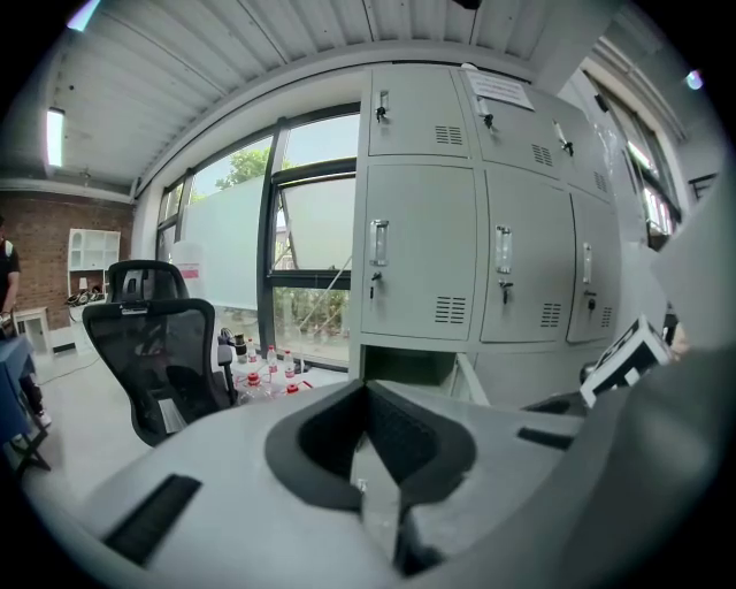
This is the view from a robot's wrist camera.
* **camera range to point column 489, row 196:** 0.33 m.
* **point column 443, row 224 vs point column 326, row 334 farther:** Point column 326, row 334.
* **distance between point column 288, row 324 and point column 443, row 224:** 1.38 m.
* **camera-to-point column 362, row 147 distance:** 0.37 m.
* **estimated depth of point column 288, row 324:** 1.38 m.
